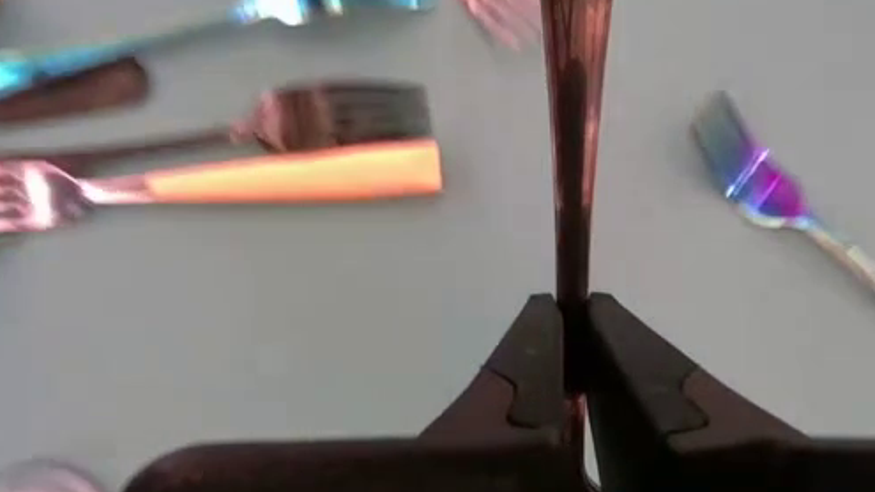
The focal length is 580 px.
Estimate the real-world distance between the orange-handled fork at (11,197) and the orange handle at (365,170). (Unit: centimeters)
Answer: About 13.6 centimeters, straight-line.
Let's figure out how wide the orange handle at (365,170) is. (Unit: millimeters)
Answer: About 18 millimeters, judging by the image.
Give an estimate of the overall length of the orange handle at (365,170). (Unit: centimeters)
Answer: Around 11.2 centimeters, longest side.
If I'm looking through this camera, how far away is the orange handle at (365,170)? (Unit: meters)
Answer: I'd say 0.225 meters.
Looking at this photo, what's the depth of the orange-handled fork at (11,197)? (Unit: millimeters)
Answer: 219 millimeters, roughly.
